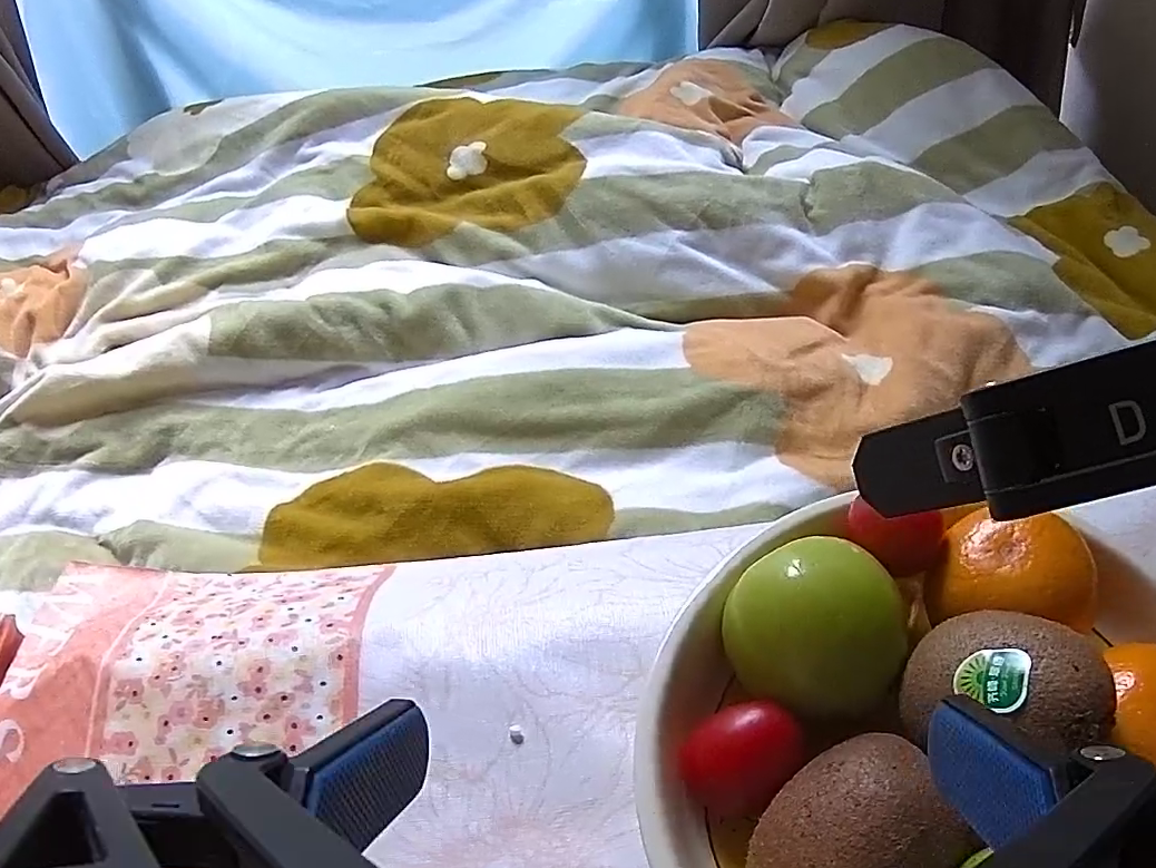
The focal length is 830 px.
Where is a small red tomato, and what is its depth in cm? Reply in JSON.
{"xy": [742, 749], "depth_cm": 22.2}
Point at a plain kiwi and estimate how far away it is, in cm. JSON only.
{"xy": [846, 842], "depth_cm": 19.4}
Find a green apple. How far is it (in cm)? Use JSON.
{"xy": [813, 625], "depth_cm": 23.0}
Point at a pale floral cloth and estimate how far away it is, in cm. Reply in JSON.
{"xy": [525, 637], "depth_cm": 28.5}
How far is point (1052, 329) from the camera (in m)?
0.66
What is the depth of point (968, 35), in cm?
109.9
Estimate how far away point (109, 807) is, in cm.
7.5
